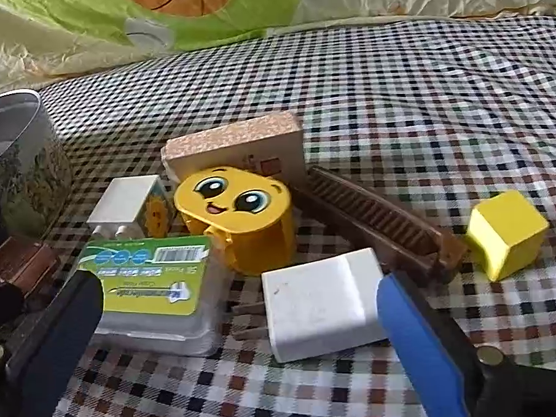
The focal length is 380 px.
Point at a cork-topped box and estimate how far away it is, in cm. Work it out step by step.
Position in the image: (234, 140)
Endpoints: (163, 146), (303, 148)
Apparent size = √((303 − 163)² + (148 − 146)²) = 140 px
Real size ≈ 7.8 cm
Distance from the camera = focal length × real size ÷ apparent size = 380 × 7.8 ÷ 140 = 21.2 cm
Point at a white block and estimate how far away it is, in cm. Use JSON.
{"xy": [129, 205], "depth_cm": 19.4}
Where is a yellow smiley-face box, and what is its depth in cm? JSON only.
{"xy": [234, 208], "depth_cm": 17.3}
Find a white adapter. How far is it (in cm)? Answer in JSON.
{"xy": [320, 306], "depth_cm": 13.3}
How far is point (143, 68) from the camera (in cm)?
47.4
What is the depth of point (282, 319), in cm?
13.3
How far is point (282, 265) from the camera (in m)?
0.18
